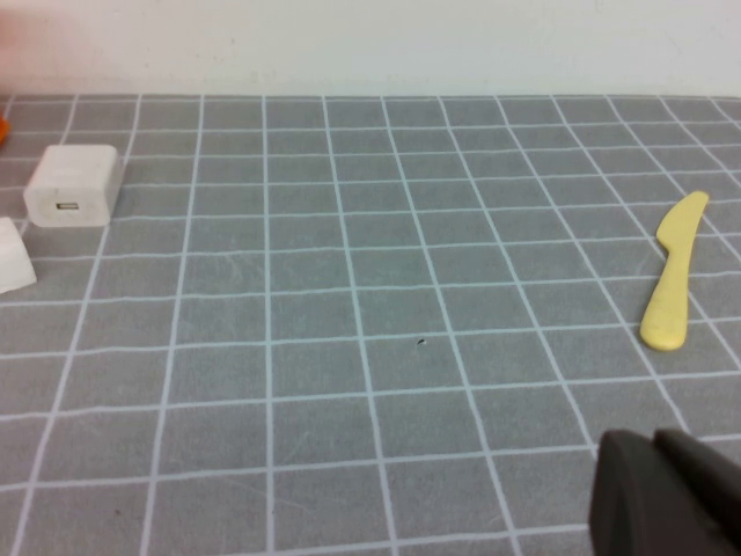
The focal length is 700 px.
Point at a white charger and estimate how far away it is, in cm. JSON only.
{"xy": [73, 188], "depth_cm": 42.5}
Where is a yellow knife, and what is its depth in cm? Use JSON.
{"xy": [665, 317], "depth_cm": 40.6}
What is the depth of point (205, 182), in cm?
49.0
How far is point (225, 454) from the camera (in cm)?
31.8
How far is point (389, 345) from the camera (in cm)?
37.8
